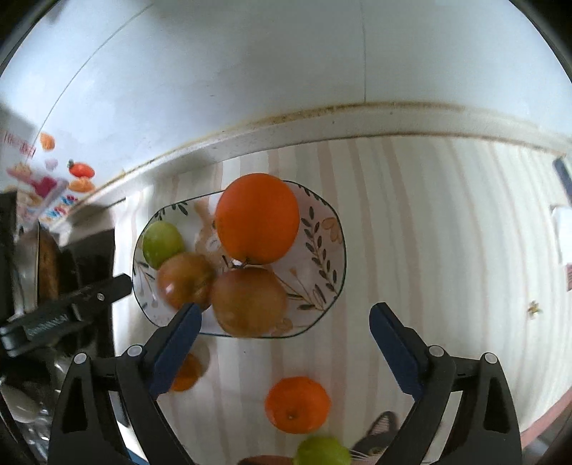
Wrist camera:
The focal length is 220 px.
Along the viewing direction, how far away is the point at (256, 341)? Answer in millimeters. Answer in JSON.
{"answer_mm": 224}
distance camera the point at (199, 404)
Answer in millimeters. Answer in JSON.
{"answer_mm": 220}
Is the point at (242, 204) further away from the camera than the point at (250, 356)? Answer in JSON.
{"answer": false}
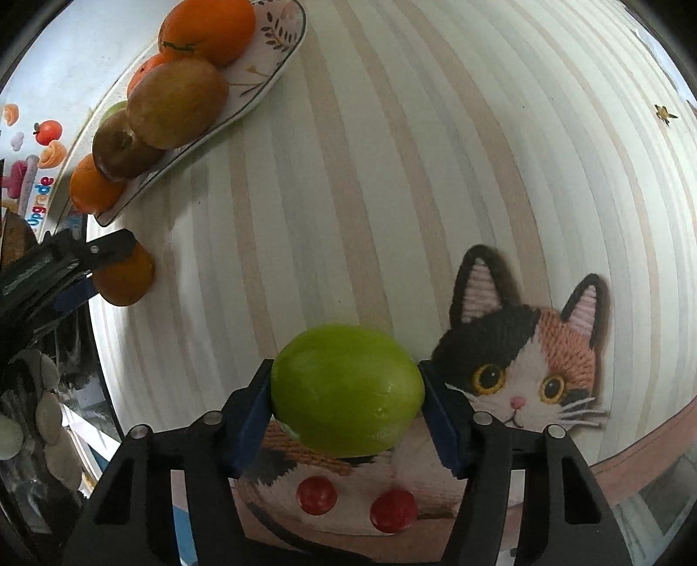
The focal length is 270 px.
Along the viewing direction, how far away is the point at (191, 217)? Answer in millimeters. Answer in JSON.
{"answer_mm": 164}
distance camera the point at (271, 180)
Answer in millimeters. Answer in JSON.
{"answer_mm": 143}
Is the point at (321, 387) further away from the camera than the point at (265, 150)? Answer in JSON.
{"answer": false}
